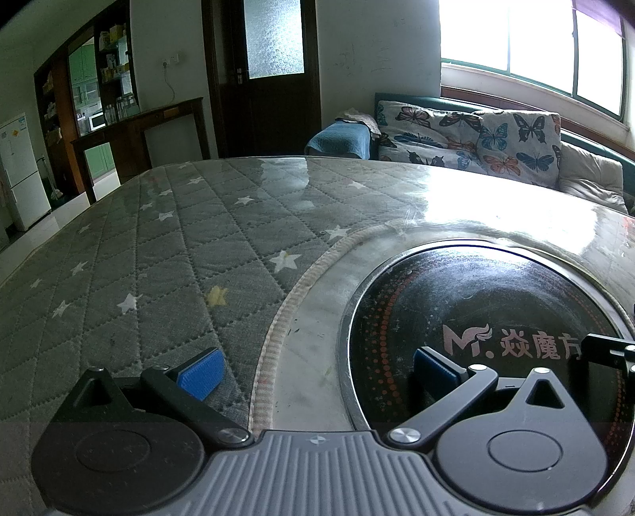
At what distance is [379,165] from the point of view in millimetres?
417

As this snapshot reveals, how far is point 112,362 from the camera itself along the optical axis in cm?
14.9

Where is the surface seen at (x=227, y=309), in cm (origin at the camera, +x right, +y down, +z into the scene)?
(-6.0, 2.0, 18.8)

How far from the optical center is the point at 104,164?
10.392ft

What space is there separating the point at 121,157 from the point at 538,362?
3184 mm

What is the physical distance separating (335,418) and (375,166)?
1.245 feet

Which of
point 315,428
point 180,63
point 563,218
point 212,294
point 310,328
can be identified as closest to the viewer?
point 315,428

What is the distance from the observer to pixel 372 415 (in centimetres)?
13.2

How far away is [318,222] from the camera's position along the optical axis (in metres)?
0.275

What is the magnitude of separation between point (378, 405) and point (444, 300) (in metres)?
0.094

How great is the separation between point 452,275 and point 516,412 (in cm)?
16.5

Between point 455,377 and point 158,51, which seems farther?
point 158,51

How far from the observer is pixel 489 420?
6.1 centimetres

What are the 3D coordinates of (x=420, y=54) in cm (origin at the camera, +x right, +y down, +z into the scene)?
(62.7, -137.2, 134.8)

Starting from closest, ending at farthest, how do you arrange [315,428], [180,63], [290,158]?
[315,428] → [290,158] → [180,63]

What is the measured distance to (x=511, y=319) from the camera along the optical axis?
0.174 meters

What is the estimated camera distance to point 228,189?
360mm

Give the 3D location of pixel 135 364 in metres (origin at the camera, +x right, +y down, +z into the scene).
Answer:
(-0.111, 0.052, 0.150)

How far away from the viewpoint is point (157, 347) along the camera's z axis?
6.36 inches

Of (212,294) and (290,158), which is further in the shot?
(290,158)

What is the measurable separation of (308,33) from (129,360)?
2.068m

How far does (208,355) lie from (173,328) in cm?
6.7
